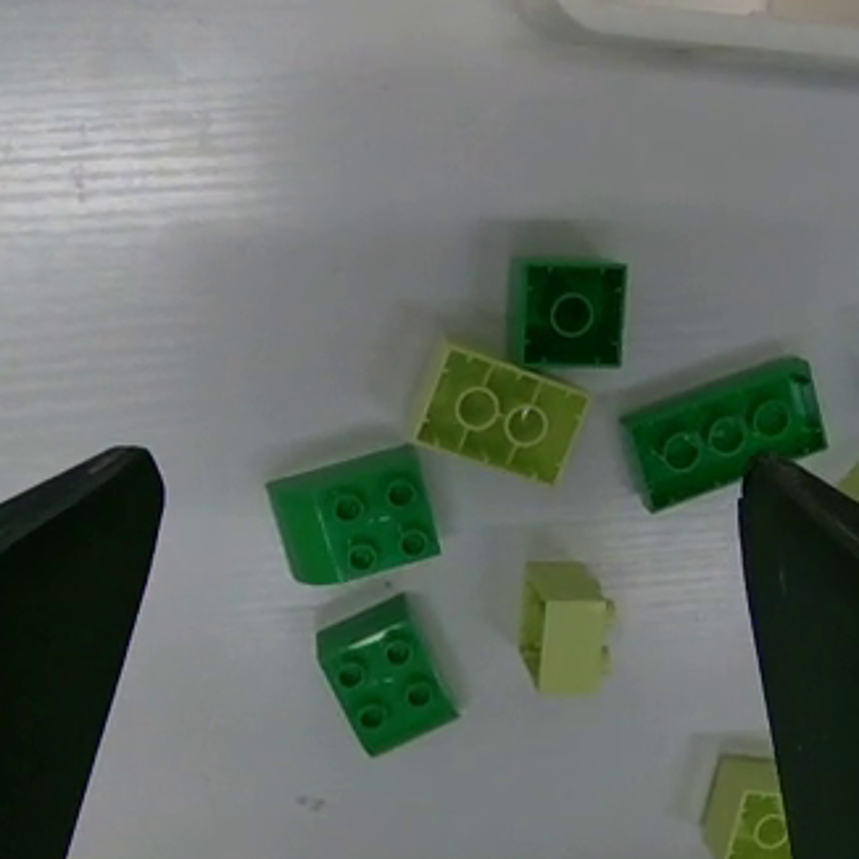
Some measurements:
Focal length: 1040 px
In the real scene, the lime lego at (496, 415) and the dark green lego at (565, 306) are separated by thirty-eight millimetres, point to point.
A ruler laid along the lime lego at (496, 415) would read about forty-nine millimetres.
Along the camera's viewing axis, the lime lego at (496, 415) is three hundred nine millimetres out.
